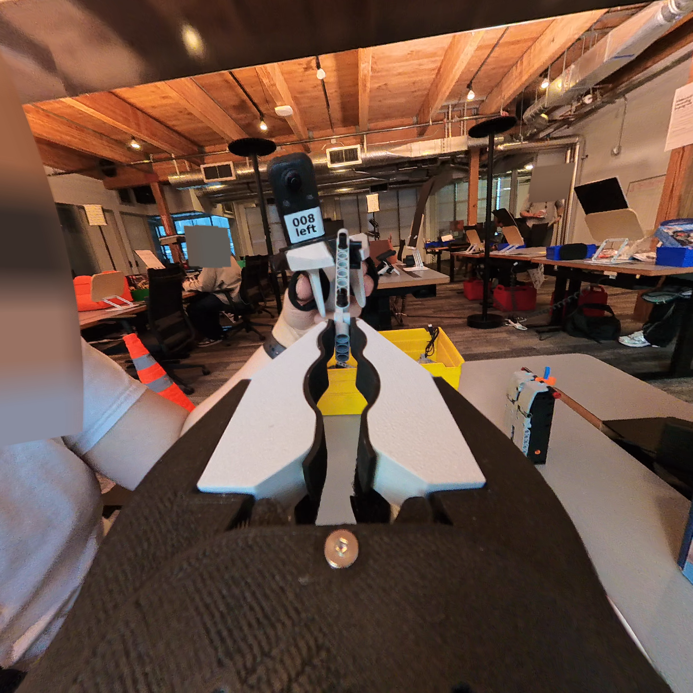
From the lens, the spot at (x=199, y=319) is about 341cm away.
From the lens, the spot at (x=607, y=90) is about 474cm away.
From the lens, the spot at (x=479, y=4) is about 204cm away.
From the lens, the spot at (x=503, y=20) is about 206cm away.
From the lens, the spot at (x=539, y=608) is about 4cm away.
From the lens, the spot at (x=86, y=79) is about 239cm away.
